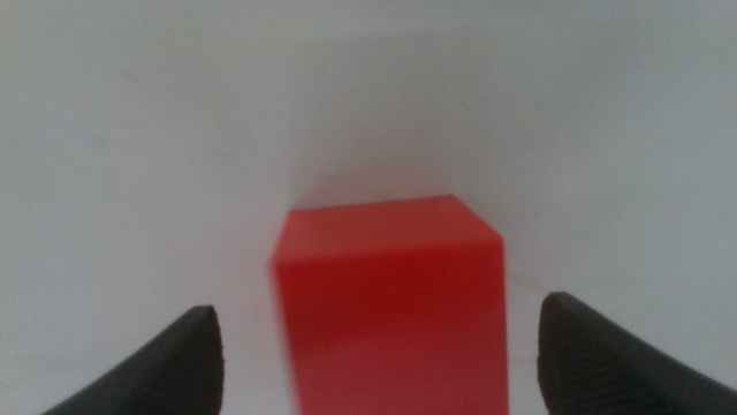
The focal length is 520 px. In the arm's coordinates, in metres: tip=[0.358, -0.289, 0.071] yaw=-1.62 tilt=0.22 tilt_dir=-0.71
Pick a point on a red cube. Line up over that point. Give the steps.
Red cube: pixel (392, 306)
Where the gripper would land: (383, 339)
Gap right in the picture ≈ 0.003 m
Gap up in the picture ≈ 0.008 m
Picture right, in the arm's axes = (cos(yaw), sin(yaw)) = (cos(-1.62), sin(-1.62)) = (-0.049, -0.999)
Picture up, in the arm's axes = (-sin(yaw), cos(yaw)) = (0.999, -0.049)
Move = gap right × picture right + gap up × picture up = 0.003 × (-0.049, -0.999) + 0.008 × (0.999, -0.049) = (0.008, -0.003) m
New position = tip + move = (0.358, -0.289) + (0.008, -0.003) = (0.366, -0.292) m
Distance to move = √(0.008² + (-0.003)²) = 0.009 m
Lined up already (within 0.02 m)? 0.009 < 0.02, so yes
